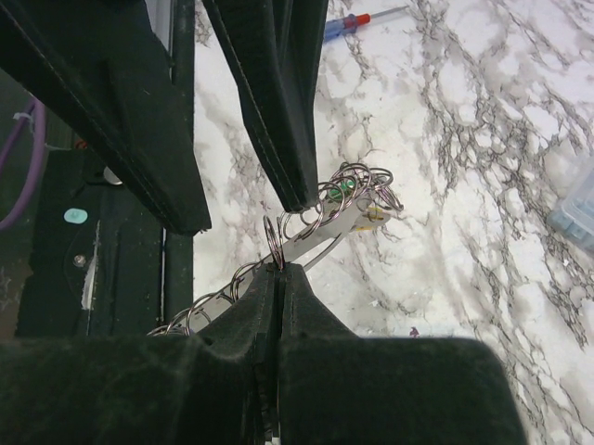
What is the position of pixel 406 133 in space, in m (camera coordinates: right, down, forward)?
(0.132, -0.114, 0.452)

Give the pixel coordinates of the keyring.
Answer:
(317, 224)

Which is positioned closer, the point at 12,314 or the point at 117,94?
the point at 117,94

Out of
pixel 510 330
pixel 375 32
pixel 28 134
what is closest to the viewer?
pixel 510 330

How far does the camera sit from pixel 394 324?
351mm

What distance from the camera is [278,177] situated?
91 millimetres

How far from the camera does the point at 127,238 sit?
14.46 inches

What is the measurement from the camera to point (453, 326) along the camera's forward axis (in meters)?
0.35

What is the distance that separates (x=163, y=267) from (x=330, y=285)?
16.7 cm

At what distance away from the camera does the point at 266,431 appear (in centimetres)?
7.4

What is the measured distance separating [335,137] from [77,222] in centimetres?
29.8

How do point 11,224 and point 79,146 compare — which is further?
point 79,146

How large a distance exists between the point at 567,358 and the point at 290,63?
1.329 feet

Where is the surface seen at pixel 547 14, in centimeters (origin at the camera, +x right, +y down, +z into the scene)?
(39.8, -33.9, 57.8)

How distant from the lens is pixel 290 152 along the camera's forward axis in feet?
0.29

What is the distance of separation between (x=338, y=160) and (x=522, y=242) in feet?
0.73

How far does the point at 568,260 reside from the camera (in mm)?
394

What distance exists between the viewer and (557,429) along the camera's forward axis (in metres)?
0.32
